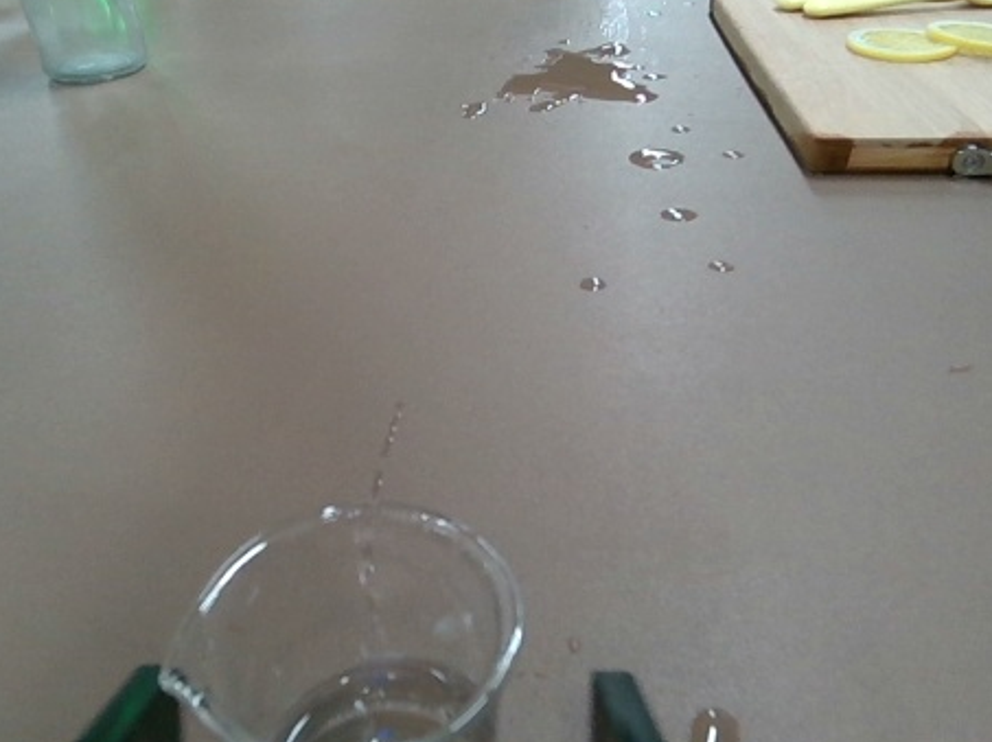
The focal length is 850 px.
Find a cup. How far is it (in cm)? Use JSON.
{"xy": [347, 648], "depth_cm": 17.7}
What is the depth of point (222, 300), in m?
0.319
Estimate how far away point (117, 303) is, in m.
0.322
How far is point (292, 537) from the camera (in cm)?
19.2
